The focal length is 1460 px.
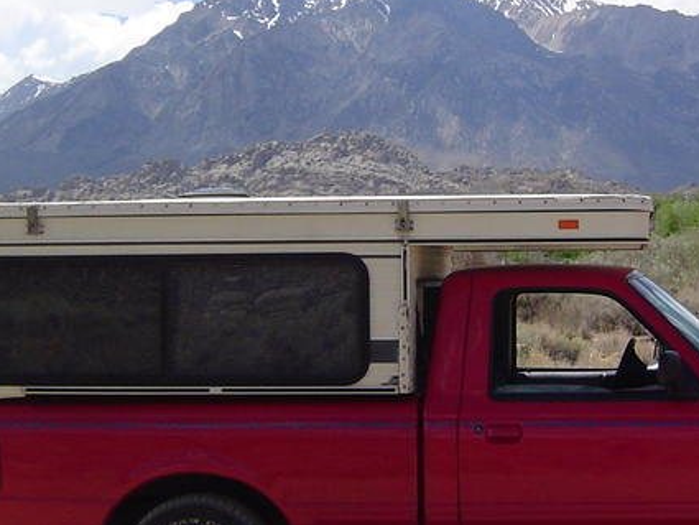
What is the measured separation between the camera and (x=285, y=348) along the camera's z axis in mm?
7217

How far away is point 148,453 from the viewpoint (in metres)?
7.31

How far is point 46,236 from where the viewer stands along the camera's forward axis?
7454 millimetres

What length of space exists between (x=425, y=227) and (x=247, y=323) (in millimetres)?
995

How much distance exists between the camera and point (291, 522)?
7230 millimetres

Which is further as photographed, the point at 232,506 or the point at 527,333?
the point at 527,333

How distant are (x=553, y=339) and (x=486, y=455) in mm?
9096

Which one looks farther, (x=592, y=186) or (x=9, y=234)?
(x=592, y=186)

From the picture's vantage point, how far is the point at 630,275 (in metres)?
7.13

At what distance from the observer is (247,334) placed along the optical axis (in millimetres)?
7262

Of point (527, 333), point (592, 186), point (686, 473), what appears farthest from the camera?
point (592, 186)

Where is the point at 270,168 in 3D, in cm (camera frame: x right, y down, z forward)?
(-417, -501, 7855)

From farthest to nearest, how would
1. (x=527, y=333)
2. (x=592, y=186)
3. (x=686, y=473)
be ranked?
(x=592, y=186) → (x=527, y=333) → (x=686, y=473)

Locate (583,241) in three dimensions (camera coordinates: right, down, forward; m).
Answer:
(1.13, -0.10, 7.03)

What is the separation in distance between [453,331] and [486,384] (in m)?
0.31

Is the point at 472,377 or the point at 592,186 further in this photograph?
the point at 592,186

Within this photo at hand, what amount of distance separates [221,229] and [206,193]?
0.76m

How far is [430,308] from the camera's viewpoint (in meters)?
7.49

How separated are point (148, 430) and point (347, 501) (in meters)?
1.04

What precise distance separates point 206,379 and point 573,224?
196 cm

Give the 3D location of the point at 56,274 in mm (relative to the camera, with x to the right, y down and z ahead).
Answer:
(-1451, 55, 7475)

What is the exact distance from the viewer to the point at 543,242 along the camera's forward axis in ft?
23.2

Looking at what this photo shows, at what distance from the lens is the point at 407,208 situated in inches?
279
